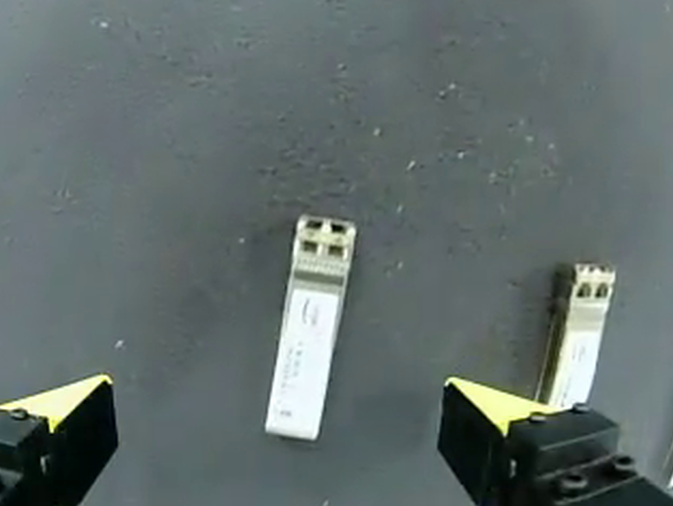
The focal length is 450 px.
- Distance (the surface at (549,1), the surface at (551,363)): 0.11 m.
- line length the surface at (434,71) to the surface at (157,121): 0.08 m.
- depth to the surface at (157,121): 0.11 m.
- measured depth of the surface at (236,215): 0.11 m.
